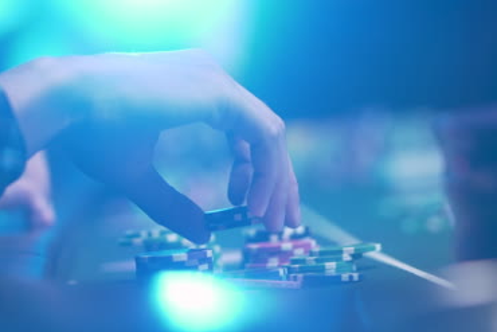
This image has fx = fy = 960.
Input: Camera distance of the poker chip near <175, 256>? Report lengths in inches. Digits only.
Output: 18.7
